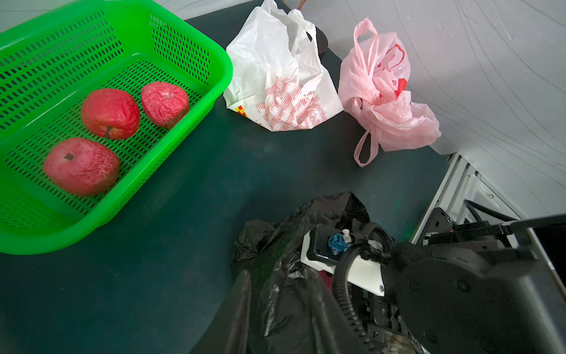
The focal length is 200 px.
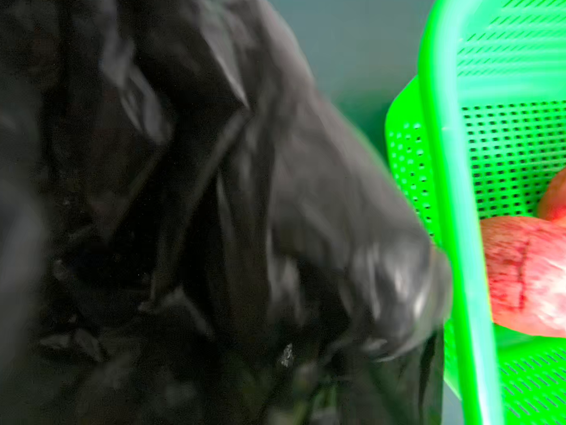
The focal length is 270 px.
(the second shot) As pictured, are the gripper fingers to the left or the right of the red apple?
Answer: left
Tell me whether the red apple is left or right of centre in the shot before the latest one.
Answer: left
